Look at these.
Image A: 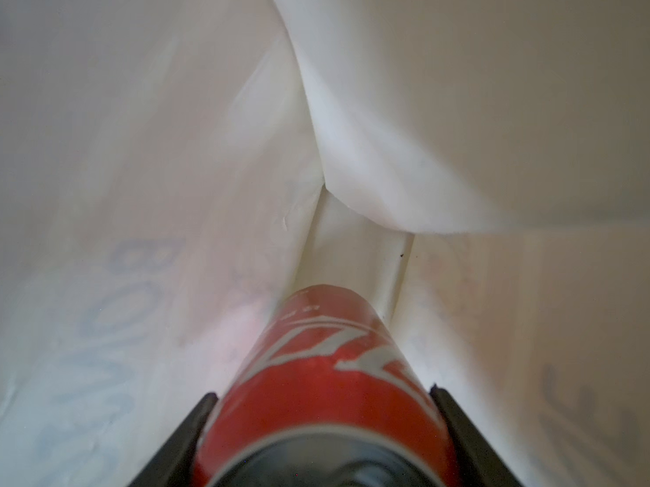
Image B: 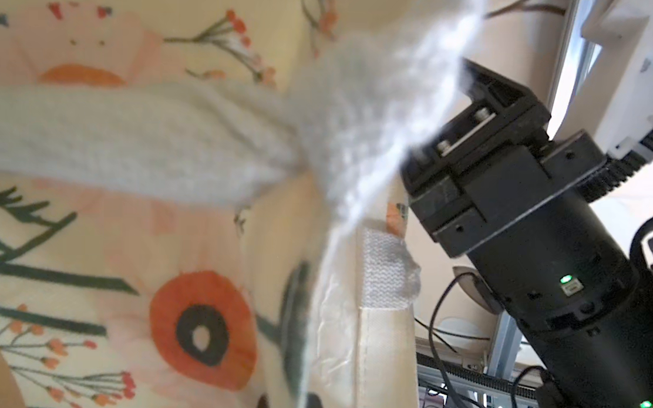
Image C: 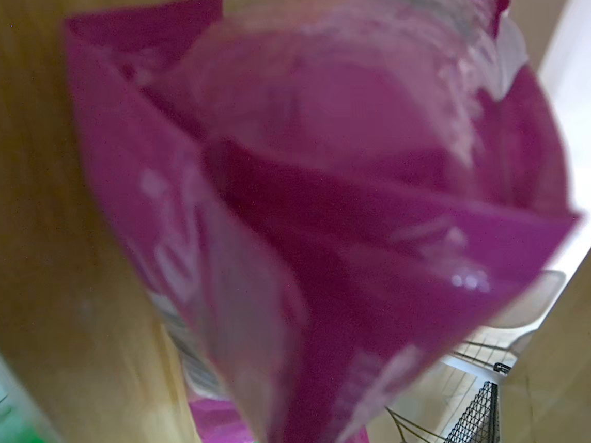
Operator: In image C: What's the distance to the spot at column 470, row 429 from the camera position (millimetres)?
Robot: 351 mm.
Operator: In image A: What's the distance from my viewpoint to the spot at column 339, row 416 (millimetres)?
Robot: 57 mm.
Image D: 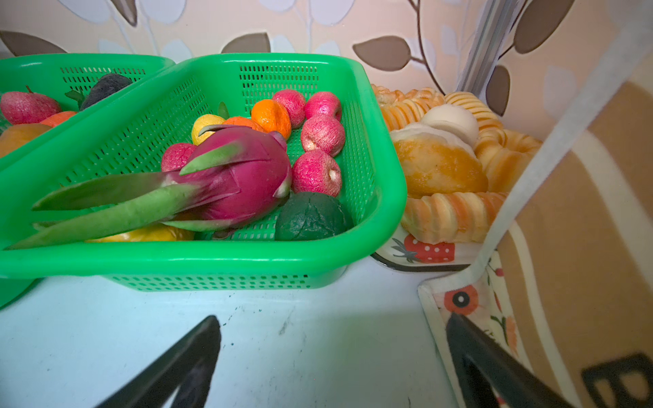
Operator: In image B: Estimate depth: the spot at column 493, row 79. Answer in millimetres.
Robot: 181 mm.
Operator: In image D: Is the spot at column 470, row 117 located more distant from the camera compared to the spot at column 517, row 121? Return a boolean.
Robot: False
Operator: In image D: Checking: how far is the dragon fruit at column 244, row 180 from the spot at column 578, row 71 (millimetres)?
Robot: 413 mm.
